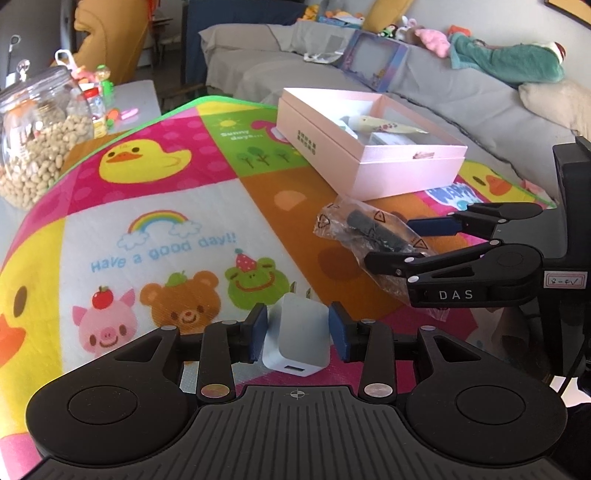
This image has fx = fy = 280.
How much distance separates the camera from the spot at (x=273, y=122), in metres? 0.419m or so.
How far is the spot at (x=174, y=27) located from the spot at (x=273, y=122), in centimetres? Somewhere around 398.0cm.
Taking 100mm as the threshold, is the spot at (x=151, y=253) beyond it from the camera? yes
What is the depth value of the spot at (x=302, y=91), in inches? Maybe 14.3in.
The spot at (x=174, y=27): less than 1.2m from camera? no
